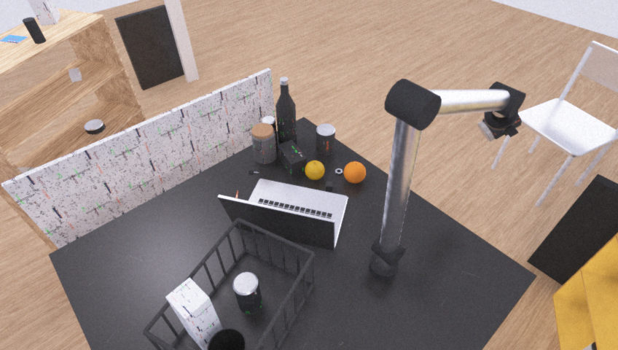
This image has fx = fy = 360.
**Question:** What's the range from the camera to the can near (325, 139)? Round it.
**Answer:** 1.4 m

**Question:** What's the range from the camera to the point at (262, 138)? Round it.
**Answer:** 1.3 m

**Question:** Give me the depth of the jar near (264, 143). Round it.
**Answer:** 1.3 m

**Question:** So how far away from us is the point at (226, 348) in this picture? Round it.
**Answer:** 0.9 m

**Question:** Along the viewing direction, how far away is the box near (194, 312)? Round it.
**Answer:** 0.8 m

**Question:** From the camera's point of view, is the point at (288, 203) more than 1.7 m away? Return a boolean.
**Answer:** false

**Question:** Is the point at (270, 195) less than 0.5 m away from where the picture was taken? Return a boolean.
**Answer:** false

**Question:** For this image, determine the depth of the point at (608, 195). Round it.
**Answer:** 1.6 m

